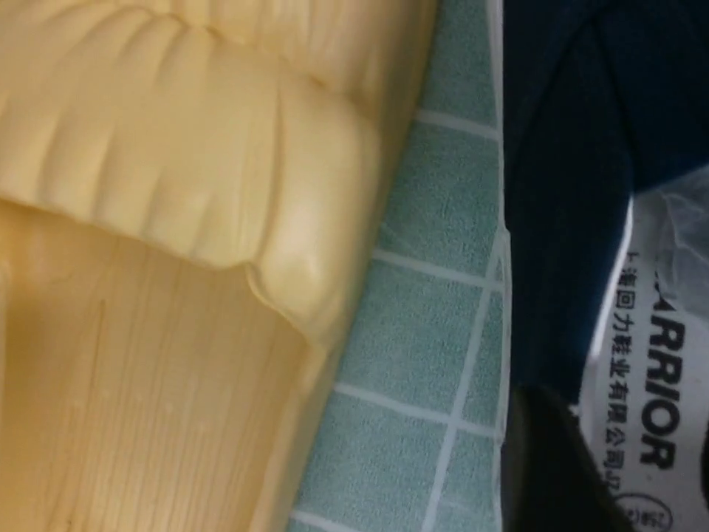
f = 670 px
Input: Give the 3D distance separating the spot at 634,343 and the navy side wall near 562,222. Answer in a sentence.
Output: That's roughly 6.8 cm.
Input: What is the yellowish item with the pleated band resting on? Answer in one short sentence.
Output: It is resting on a blue-green surface with a pattern of pale lines.
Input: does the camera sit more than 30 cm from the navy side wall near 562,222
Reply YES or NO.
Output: NO
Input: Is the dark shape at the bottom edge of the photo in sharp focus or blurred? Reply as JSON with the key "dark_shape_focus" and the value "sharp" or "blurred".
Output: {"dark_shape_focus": "blurred"}
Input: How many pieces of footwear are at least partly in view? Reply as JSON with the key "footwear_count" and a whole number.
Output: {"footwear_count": 2}
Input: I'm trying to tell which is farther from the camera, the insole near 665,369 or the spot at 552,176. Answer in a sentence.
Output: The more distant is the insole near 665,369.
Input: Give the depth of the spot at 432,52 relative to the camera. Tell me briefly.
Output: Depth: 18.0 cm.
